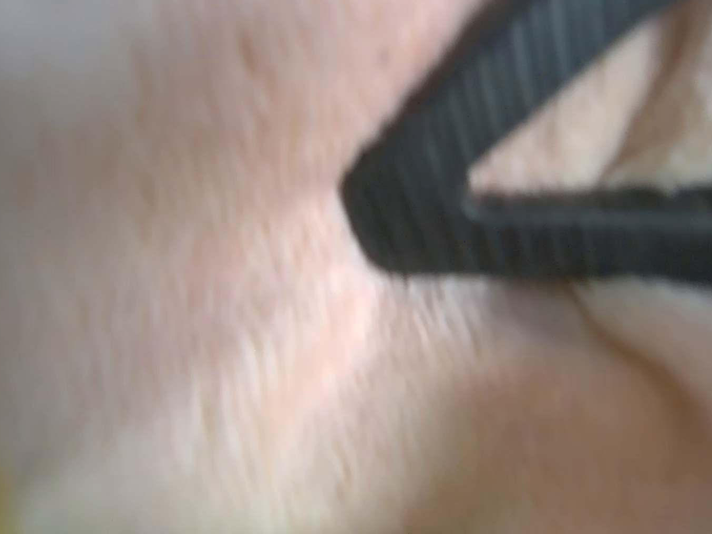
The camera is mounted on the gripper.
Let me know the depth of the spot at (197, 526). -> 1.8 inches
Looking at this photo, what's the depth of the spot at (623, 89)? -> 1.6 inches
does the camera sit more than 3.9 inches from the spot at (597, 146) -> no
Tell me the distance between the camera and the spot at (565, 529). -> 1.6 inches
